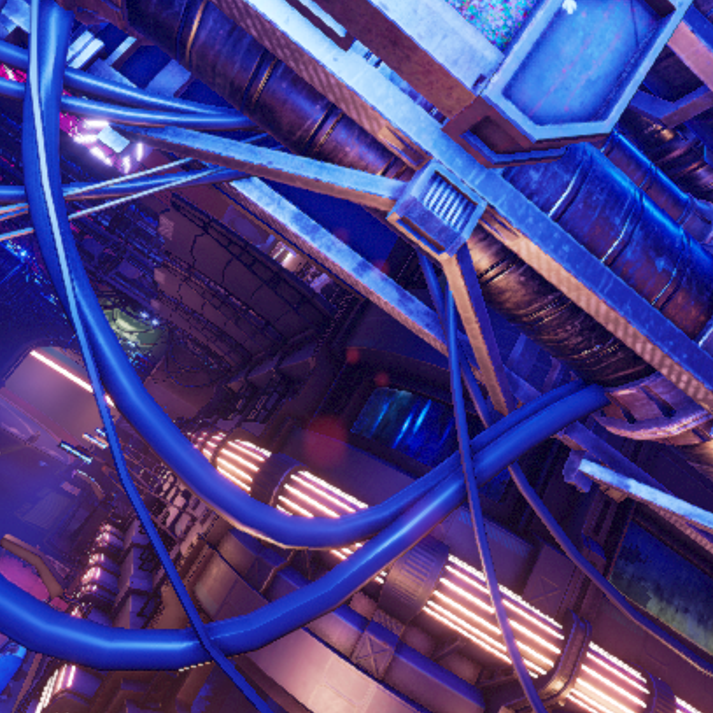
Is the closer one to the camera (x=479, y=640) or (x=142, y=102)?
(x=142, y=102)

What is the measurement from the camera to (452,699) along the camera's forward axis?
7495 mm

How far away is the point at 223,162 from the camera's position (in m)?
3.64

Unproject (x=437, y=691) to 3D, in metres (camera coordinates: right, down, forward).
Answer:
(1.04, 4.25, 7.47)

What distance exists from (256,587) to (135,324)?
62218 mm

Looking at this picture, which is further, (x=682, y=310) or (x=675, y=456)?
(x=675, y=456)

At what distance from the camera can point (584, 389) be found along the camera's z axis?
438cm

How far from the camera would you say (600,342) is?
3.95 meters

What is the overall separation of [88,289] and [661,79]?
4.80 m

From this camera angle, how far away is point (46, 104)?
130 inches

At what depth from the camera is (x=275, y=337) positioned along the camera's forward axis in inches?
645

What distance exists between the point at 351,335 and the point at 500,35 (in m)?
8.36

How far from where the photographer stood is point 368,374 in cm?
1024

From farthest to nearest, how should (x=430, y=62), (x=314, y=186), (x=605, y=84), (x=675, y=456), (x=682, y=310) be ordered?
(x=675, y=456) → (x=682, y=310) → (x=314, y=186) → (x=605, y=84) → (x=430, y=62)

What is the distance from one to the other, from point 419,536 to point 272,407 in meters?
11.9

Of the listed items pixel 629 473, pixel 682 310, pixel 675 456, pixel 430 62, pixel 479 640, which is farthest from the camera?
pixel 675 456

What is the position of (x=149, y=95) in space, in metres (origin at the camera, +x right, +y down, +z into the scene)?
(-1.50, -1.90, 3.97)

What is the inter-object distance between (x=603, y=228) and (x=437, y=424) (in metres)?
5.75

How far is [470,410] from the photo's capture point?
8725 millimetres

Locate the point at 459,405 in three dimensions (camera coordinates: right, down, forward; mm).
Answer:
(699, 317, 3795)

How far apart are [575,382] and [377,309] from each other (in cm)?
598

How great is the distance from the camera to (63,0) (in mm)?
3306

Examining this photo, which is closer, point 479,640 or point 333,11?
point 333,11
